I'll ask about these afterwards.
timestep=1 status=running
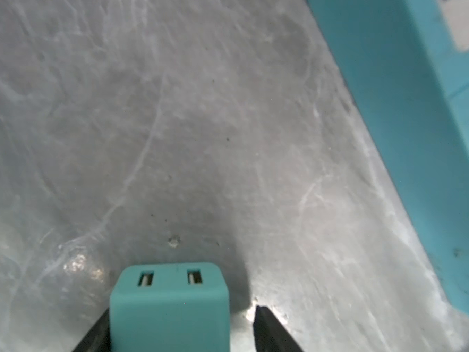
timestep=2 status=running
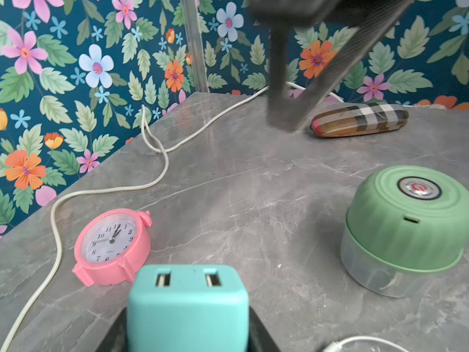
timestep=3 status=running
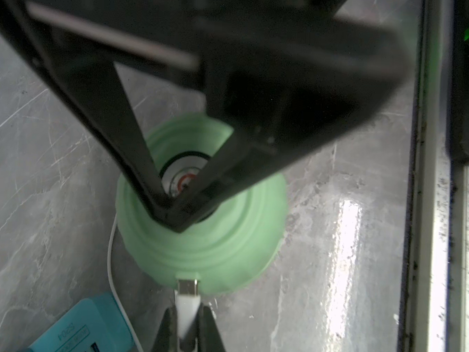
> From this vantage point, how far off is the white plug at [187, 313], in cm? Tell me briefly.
Roughly 8.3cm.
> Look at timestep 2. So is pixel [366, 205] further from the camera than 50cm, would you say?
No
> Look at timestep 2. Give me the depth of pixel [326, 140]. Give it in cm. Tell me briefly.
About 51.8cm.
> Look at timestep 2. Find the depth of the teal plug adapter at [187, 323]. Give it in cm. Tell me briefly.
6.8cm.
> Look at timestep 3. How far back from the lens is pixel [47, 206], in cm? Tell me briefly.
Somewhere near 20.7cm.
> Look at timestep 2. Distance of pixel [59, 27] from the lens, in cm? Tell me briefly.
It's roughly 41.6cm from the lens.
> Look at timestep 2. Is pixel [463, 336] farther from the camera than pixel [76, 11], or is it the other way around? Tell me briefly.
Pixel [76, 11], it's more distant.
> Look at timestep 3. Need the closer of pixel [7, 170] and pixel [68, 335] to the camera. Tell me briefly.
I'd say pixel [68, 335].
